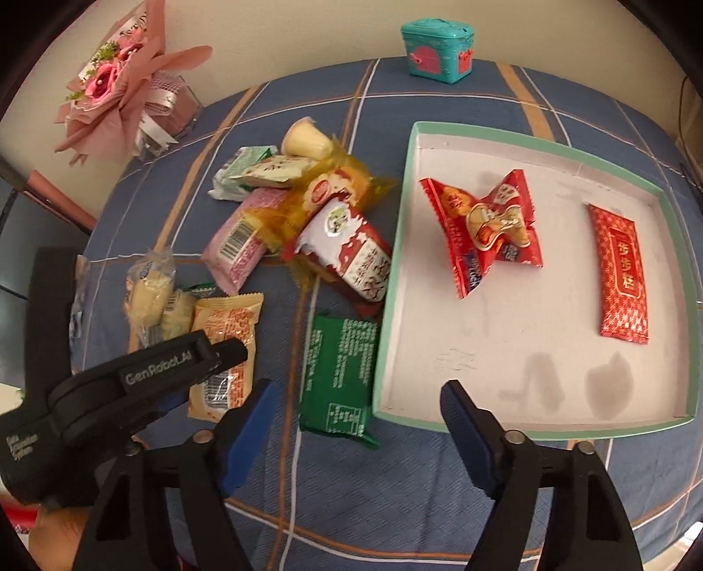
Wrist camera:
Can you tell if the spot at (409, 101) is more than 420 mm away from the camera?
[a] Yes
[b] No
b
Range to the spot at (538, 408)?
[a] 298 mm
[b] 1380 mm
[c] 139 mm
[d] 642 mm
c
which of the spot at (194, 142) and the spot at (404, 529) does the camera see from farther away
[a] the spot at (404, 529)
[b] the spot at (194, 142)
b
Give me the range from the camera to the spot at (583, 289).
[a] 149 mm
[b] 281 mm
a
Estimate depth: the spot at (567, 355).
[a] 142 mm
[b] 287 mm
a
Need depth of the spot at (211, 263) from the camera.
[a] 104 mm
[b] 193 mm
b
